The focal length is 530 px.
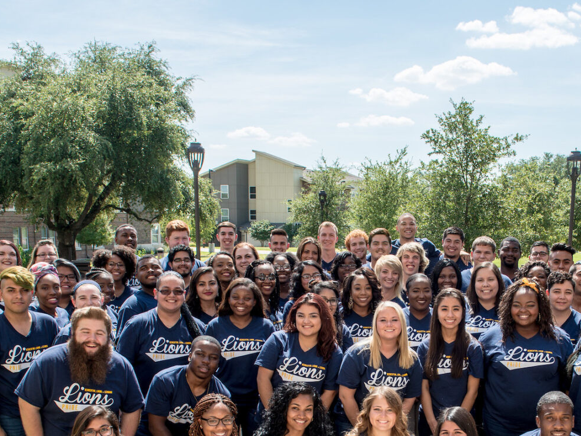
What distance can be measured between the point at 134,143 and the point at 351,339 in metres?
18.4

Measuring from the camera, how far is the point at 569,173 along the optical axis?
12288mm

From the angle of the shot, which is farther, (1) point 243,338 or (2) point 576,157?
(2) point 576,157

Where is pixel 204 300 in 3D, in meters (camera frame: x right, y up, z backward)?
(-0.75, -0.75, -4.93)

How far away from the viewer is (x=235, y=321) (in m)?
4.57

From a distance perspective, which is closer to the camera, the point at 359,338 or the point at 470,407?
the point at 470,407

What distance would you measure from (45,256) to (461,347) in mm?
4812

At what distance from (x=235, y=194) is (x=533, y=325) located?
5620 cm

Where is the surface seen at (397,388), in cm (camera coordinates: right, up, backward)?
(81, -128, -389)

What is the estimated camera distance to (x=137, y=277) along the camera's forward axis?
5.61m

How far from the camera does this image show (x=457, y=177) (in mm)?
13380

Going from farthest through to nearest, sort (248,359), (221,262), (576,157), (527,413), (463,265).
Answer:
(576,157) → (463,265) → (221,262) → (248,359) → (527,413)

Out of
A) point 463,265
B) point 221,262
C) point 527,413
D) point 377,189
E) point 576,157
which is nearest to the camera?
point 527,413

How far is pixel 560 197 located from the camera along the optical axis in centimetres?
2592

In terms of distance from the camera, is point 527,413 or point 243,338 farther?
point 243,338

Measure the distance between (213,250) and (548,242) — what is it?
1171 inches

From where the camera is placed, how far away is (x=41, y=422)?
384 cm

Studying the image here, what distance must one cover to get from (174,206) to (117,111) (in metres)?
4.23

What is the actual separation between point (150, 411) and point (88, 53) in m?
23.6

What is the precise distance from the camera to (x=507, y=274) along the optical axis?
21.0 feet

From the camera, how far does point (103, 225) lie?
3947 centimetres

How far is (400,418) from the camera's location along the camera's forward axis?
3621mm

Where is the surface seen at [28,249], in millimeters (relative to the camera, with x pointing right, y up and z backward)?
(-16415, -2032, -36578)
